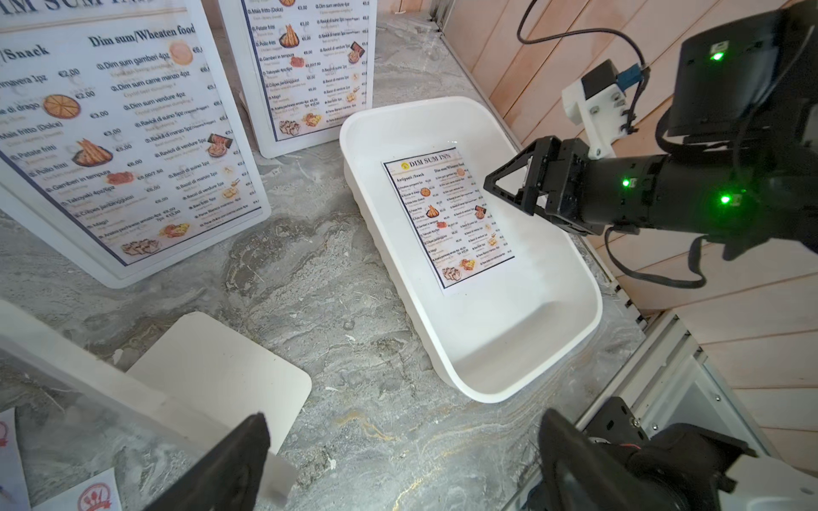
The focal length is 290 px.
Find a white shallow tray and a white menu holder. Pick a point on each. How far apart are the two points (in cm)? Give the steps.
White shallow tray: at (495, 332), depth ~ 38.4 cm
White menu holder: at (305, 84), depth ~ 33.3 cm
Offset in the image plane ~ 37.0 cm
Depth offset = 38.4 - 33.3 = 5.1 cm
Distance = sqrt(offset in the image plane**2 + depth offset**2) = sqrt(37.0**2 + 5.1**2) = 37.3 cm
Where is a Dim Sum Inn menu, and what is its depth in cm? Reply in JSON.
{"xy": [120, 142], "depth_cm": 20.9}
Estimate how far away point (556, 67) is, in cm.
49.6
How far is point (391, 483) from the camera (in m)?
0.293
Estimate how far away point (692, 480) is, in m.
0.245
